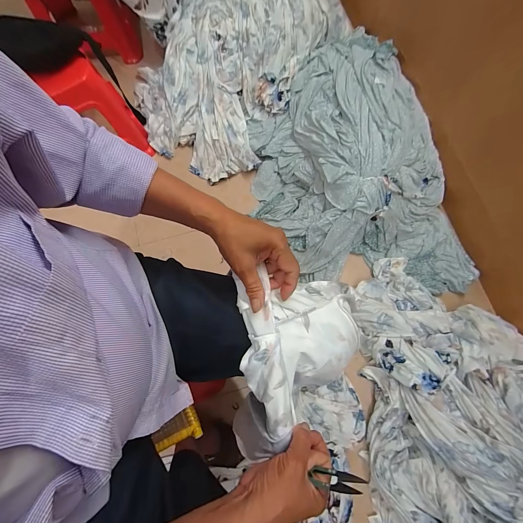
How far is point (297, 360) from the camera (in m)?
0.32
